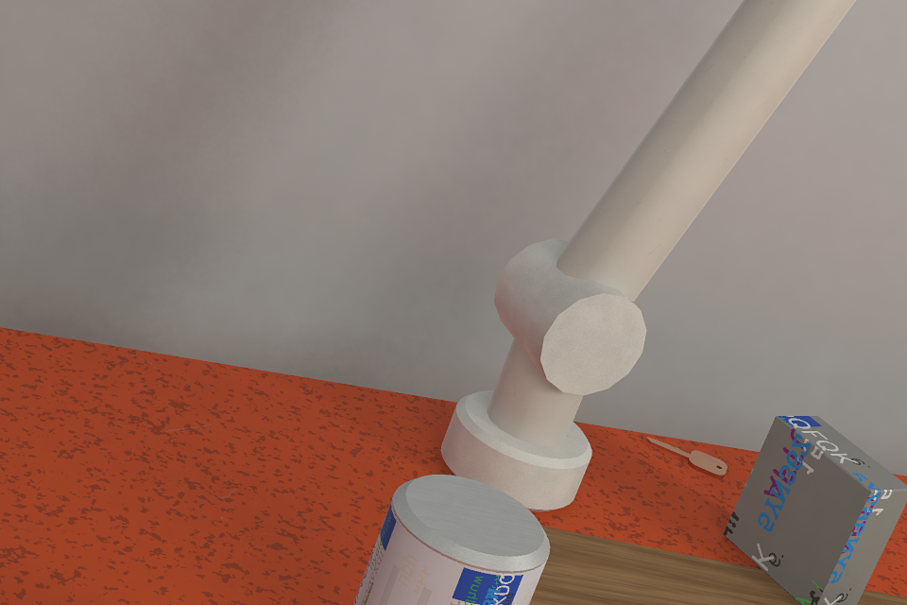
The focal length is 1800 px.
How far does the camera sit from the point at (512, 531) in cm? Tell me briefly.
Somewhere near 71 cm.

Depth estimate for the key near (695, 459), please. In cm, please. Answer in a sentence.
Its depth is about 114 cm.

How far is the point at (260, 118) from me, looking through this camera in cm? Tell me briefly.
Looks like 115 cm.

Report the depth value at the point at (190, 159). In cm, please. Answer in a sentence.
The point at (190, 159) sits about 115 cm away.

Could you estimate how far the point at (589, 417) is from the camera in cm? Tell me briefly.
Depth: 133 cm.

Say whether the point at (758, 532) is located less than 200 cm from the camera that shot this.
yes

How far away from the viewer does the point at (419, 71) sit in cm? Tell me briefly.
117 cm, roughly.

Give the depth of the point at (267, 123) relative to the camera. In cm, please. Answer in a sentence.
The point at (267, 123) sits about 115 cm away.

